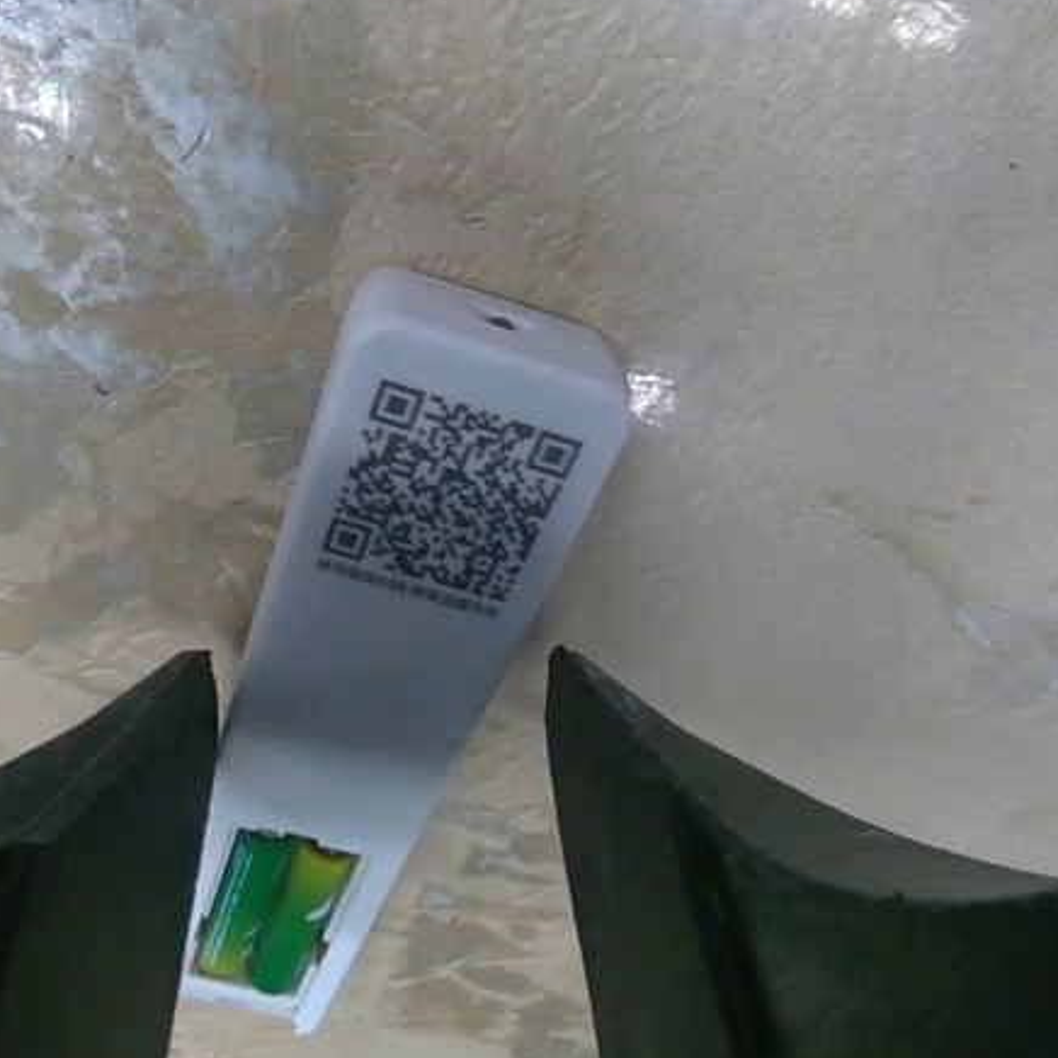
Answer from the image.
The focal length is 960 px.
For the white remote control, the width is 35 mm.
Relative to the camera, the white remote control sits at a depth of 112 mm.
